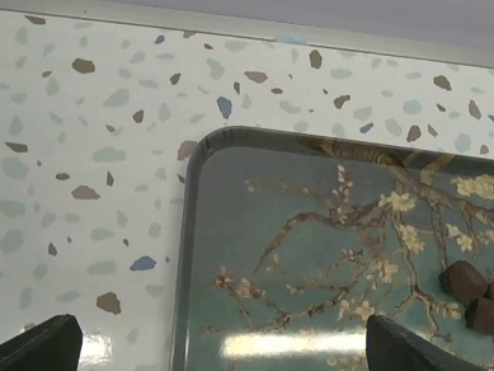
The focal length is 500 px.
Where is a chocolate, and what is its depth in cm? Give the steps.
Position in the image: (461, 280)
Opposite edges: (448, 268), (478, 297)
Size in pixels = √((478 - 448)² + (297 - 268)²) = 42 px
Physical size ≈ 3.3 cm
Distance = focal length · physical size / size in pixels = 500 · 3.3 / 42 = 39.3 cm
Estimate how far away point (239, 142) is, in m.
0.414
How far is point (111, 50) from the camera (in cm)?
42.3
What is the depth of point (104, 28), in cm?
42.8
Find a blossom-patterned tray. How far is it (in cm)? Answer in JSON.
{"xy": [314, 235], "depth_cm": 40.4}
